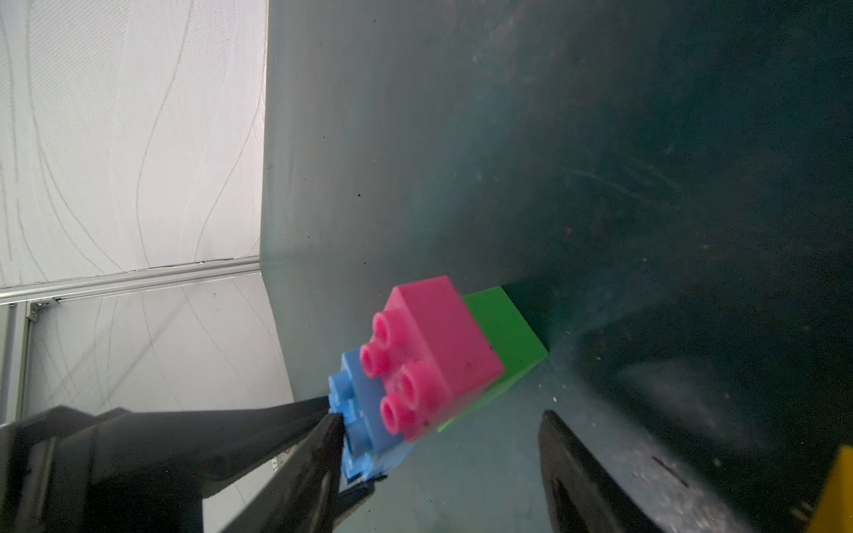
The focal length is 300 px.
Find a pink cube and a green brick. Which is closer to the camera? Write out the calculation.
Pink cube: pixel (428, 350), depth ≈ 8.2 cm
Green brick: pixel (513, 341), depth ≈ 11.3 cm
Compare the depths: 8.2 < 11.3
Answer: pink cube
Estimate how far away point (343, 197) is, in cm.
26.6
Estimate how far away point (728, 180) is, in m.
0.070
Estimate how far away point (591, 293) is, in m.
0.099
